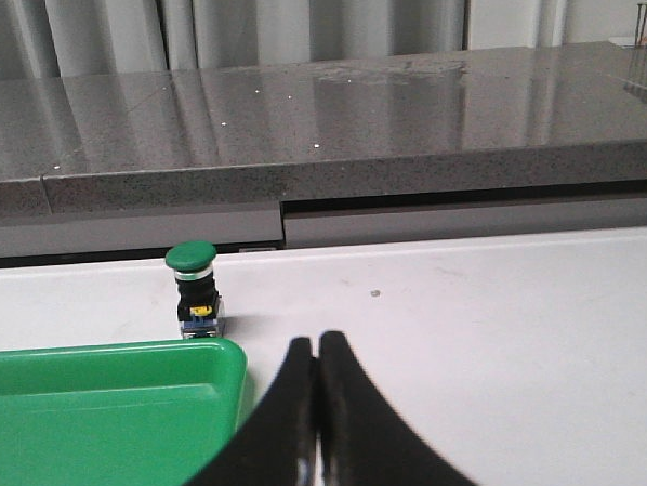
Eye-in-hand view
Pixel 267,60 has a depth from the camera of 43in.
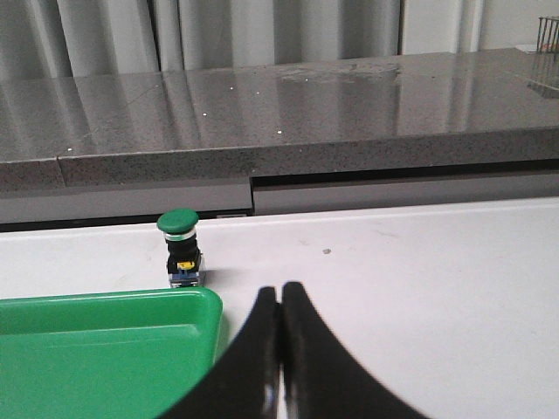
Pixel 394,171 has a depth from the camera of 22in.
